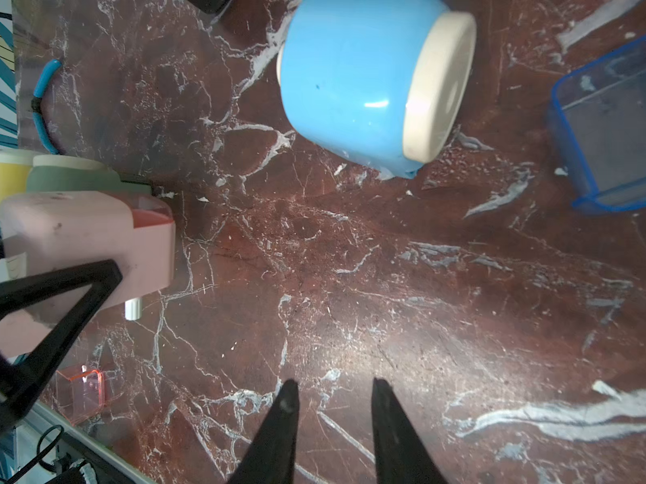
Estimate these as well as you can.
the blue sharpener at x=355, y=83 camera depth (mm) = 95
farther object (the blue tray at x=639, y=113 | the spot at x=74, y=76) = spot at x=74, y=76
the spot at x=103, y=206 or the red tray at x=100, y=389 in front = spot at x=103, y=206
